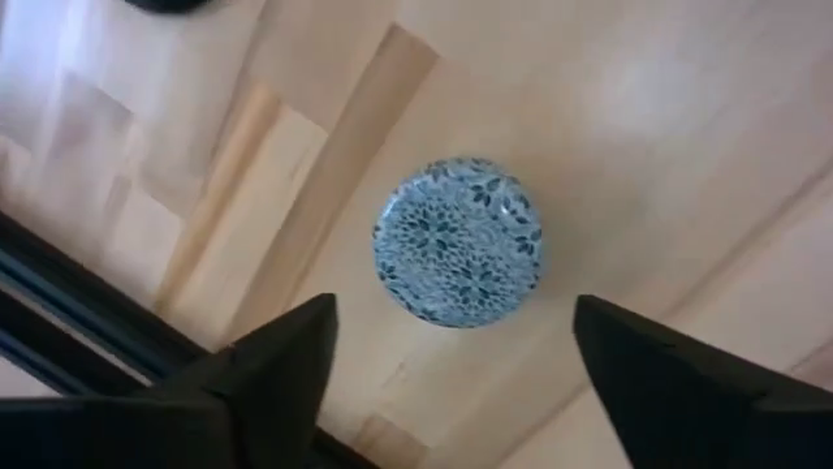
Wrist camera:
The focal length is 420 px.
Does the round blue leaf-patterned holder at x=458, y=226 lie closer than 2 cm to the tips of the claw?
No.

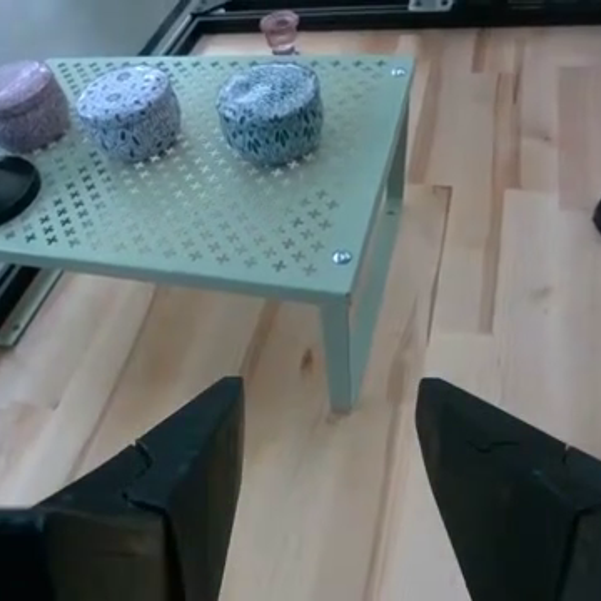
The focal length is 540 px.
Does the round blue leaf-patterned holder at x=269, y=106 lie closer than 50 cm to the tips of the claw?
Yes.

